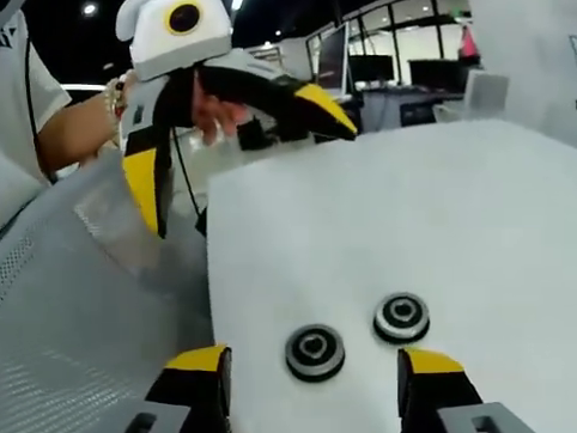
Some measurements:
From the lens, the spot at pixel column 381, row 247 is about 26.2 cm away.
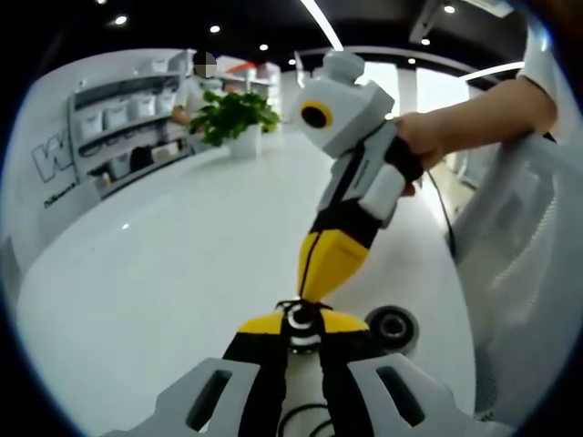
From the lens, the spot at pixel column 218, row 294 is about 16.3 cm away.
